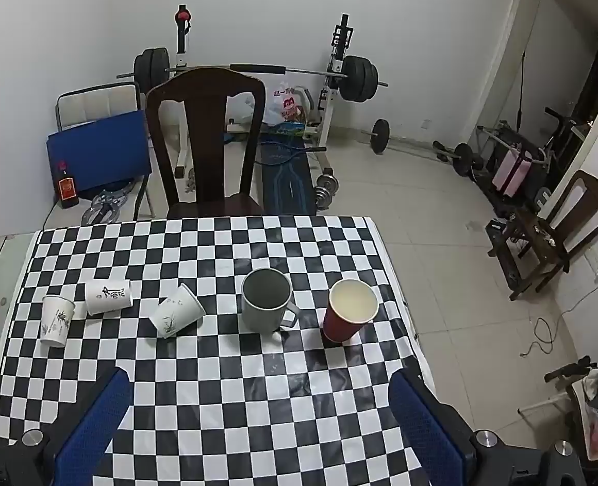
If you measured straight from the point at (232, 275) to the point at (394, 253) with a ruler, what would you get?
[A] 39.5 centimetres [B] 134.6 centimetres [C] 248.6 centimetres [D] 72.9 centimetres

B

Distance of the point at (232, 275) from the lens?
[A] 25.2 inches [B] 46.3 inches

A

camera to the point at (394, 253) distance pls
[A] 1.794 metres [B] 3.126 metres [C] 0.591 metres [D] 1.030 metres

A

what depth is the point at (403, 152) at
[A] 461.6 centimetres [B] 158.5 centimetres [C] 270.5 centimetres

C

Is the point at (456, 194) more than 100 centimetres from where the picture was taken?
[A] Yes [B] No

A

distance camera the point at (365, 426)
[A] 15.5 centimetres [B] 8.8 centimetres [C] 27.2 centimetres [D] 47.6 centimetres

D

